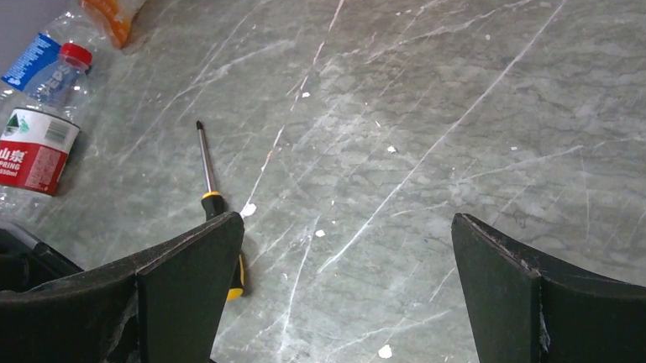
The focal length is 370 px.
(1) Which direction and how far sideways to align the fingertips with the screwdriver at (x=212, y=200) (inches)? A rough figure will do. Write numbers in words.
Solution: left by five inches
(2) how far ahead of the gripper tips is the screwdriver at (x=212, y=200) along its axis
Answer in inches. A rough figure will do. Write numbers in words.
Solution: five inches
